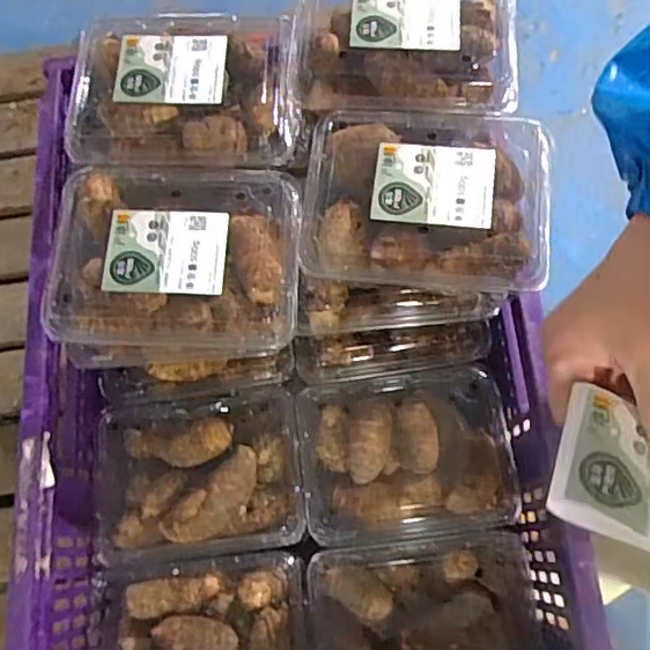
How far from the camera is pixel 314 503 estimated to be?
538 mm

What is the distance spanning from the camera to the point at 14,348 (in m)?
0.936

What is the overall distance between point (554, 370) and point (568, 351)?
0.54 inches

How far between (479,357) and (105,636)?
39.0cm

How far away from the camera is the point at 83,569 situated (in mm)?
517

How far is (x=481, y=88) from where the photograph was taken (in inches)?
18.78

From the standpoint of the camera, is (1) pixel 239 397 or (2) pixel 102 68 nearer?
(2) pixel 102 68

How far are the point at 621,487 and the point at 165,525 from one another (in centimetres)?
37.4

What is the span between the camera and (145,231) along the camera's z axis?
1.449 feet

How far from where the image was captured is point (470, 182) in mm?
443

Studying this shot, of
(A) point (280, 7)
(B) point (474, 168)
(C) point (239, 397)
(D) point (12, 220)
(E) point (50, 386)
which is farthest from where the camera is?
(A) point (280, 7)

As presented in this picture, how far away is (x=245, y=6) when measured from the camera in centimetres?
129.6

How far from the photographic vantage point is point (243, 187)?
1.607 ft

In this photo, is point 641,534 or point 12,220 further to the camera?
point 12,220

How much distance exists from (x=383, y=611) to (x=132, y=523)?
8.60 inches

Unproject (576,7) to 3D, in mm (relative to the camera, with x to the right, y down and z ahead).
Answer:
(470, -593, 1223)

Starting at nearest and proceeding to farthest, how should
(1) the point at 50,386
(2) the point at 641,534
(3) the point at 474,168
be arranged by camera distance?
(2) the point at 641,534 < (3) the point at 474,168 < (1) the point at 50,386

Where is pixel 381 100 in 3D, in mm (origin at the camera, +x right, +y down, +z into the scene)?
(41, -166, 483)

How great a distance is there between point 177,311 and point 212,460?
0.155m

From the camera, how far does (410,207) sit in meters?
0.441

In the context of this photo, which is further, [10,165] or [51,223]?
[10,165]

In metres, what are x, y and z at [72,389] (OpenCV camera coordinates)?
(-0.213, 0.054, 0.552)

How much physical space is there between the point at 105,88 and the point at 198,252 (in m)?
0.154
